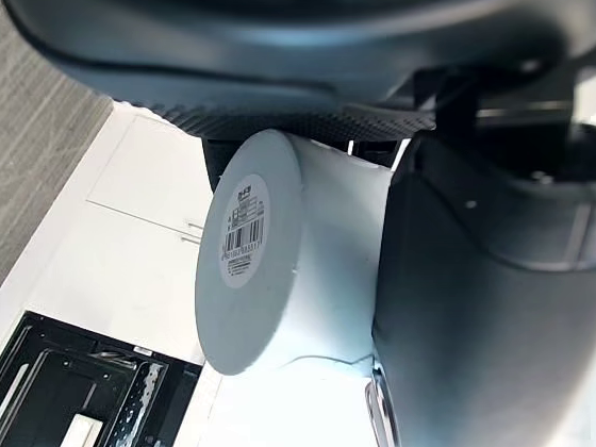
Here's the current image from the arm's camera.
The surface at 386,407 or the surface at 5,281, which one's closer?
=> surface at 386,407
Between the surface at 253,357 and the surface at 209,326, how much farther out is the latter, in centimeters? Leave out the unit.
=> 2.5
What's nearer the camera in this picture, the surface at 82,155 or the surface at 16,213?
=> surface at 16,213
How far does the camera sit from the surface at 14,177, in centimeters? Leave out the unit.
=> 102.0
